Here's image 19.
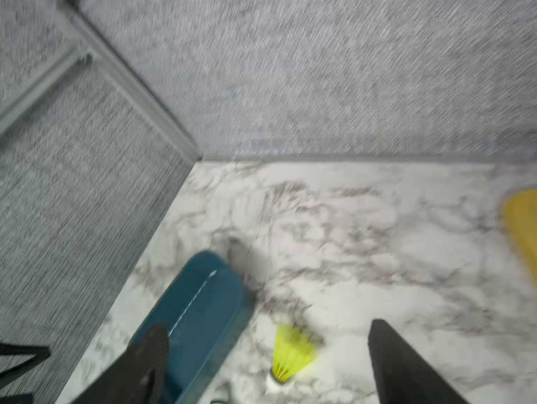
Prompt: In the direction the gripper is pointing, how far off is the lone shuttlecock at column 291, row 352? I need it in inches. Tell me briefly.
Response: 5.8 in or so.

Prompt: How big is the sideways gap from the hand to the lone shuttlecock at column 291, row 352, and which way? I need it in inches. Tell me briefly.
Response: It's 1.3 in right.

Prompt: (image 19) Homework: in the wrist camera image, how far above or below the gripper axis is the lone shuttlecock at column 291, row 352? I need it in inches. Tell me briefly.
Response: Offset is 9.1 in down.

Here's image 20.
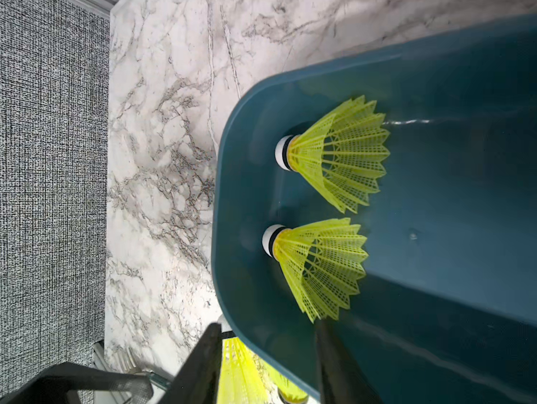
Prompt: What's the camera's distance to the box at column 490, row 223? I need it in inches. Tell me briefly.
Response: 5.2 in, roughly.

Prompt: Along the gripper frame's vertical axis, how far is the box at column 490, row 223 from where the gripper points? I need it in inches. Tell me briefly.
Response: About 0.7 in up.

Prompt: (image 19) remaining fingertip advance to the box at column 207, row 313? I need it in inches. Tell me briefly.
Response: Something like 10.8 in.

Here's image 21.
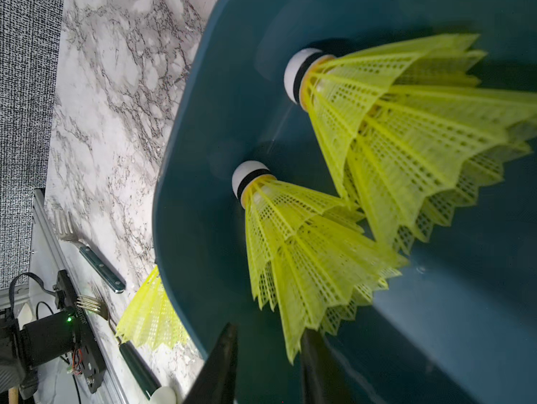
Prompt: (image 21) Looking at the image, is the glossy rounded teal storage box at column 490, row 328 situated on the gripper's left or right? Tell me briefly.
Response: Right, judging by the image.

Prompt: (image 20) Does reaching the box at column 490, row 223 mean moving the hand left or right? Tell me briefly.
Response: My answer: right.

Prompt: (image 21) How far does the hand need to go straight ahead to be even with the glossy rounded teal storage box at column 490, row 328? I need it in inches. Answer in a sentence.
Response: The glossy rounded teal storage box at column 490, row 328 is 0.3 in ahead.

